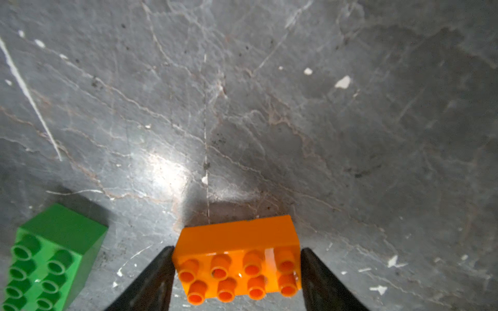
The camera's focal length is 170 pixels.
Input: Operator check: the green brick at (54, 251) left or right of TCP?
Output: left
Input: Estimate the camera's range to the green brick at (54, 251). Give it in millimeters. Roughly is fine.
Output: 89
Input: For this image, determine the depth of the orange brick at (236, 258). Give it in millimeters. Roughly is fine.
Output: 87
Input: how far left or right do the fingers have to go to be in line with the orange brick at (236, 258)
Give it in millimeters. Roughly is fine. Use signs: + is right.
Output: -3
